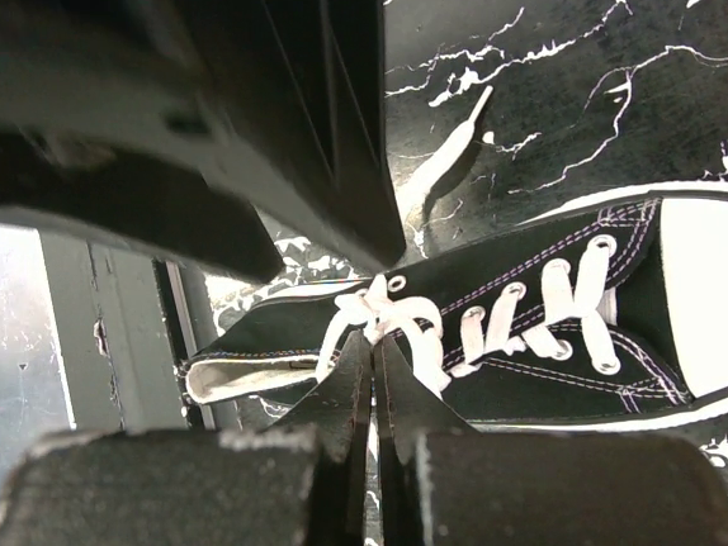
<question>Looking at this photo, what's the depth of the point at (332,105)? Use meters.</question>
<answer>0.101 m</answer>
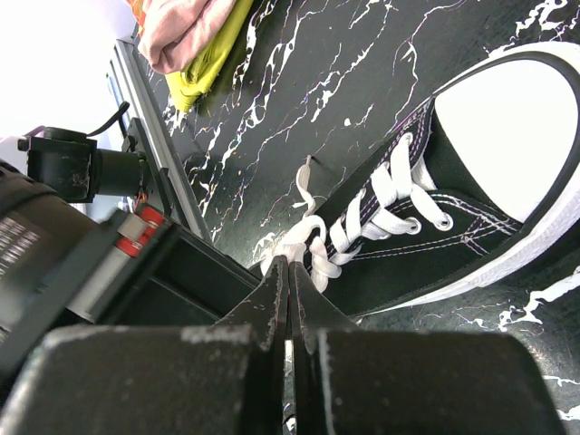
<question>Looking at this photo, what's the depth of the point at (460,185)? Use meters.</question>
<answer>0.153 m</answer>
